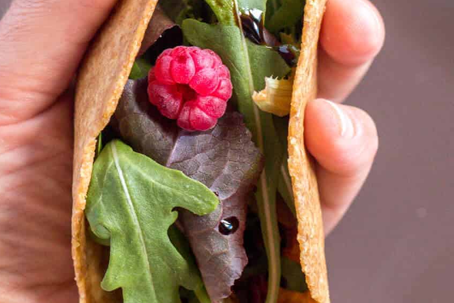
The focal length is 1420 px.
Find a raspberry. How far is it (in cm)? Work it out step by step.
Location: (190, 87)
Edge pixels: (161, 53), (218, 119)
Apparent span = √((218 − 161)² + (119 − 53)²) = 87 px
Real span ≈ 2.0 cm
Distance = focal length × real span / apparent span = 1420 × 2.0 / 87 = 32.6 cm
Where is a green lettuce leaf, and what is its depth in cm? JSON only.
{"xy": [145, 238], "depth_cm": 32.1}
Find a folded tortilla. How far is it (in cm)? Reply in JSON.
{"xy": [117, 47], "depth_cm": 32.4}
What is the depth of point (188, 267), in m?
0.329
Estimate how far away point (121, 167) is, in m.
0.319
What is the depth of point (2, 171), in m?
0.360
